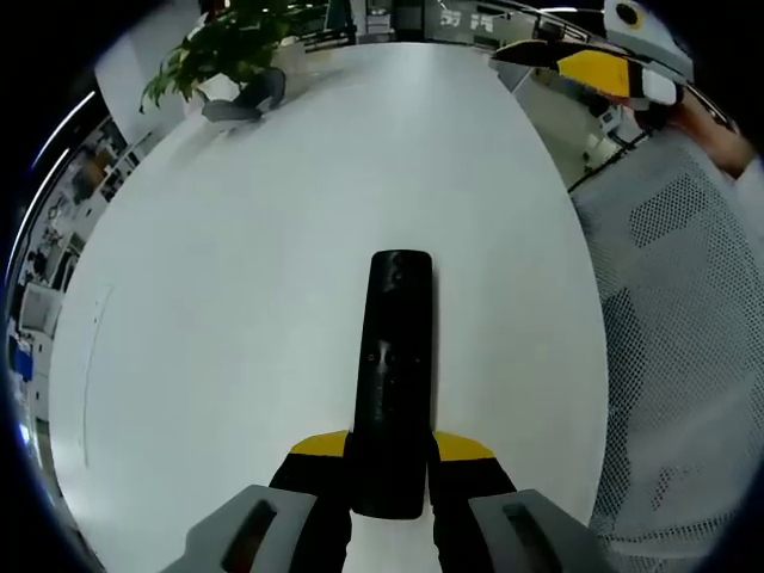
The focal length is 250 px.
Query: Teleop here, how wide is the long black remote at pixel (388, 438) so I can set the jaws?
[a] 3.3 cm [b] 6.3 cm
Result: [a] 3.3 cm
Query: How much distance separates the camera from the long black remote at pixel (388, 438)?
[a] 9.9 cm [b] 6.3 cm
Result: [a] 9.9 cm
